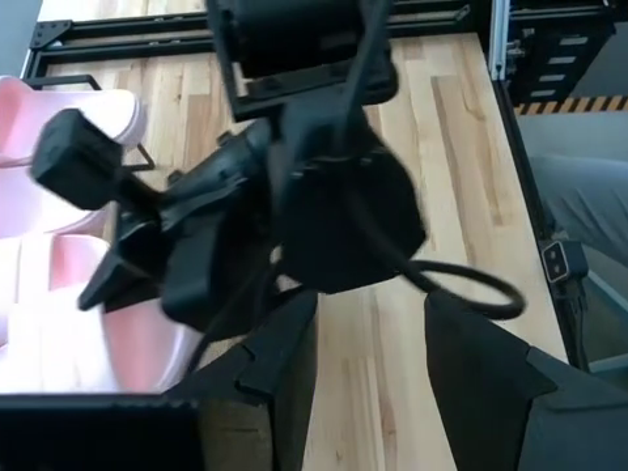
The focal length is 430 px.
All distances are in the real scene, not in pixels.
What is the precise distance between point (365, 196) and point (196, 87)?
2.010 ft

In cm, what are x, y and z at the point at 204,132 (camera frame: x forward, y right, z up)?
(65.4, -16.5, 15.6)

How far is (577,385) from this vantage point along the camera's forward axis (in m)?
0.059

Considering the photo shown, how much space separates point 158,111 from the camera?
2.221 feet

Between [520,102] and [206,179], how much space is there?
82.6cm

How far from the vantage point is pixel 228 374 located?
0.211ft

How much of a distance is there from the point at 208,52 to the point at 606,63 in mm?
1813

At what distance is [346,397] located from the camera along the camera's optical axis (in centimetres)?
48.6

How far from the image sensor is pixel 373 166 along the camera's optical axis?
15.6 cm

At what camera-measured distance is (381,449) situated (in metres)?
0.461

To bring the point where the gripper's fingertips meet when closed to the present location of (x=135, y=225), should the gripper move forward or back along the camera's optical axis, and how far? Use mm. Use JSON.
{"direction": "forward", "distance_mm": 146}

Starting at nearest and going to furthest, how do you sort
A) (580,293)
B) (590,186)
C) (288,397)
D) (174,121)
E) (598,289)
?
1. (288,397)
2. (580,293)
3. (174,121)
4. (590,186)
5. (598,289)

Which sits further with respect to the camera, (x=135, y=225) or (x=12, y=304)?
(x=12, y=304)

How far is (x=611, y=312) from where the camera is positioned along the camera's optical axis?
124.1 cm

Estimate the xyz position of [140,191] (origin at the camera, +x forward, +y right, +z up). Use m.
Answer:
(0.254, -0.101, 0.026)

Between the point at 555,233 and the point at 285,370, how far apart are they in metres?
0.585

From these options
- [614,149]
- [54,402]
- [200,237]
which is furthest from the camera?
[614,149]

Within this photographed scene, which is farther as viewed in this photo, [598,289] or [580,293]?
[598,289]

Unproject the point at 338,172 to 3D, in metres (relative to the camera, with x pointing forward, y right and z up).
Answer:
(0.155, 0.009, 0.023)

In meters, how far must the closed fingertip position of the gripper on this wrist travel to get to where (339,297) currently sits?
0.430

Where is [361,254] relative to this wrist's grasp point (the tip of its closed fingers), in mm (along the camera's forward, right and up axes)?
(63, 3, 12)

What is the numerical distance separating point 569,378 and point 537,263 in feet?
1.749

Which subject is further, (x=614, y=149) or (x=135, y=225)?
(x=614, y=149)

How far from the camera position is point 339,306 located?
0.530 m

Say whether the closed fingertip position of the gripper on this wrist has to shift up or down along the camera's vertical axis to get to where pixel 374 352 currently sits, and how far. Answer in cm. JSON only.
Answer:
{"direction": "down", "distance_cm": 12.0}

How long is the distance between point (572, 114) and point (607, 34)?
47.12 inches

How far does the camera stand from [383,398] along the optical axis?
0.482m
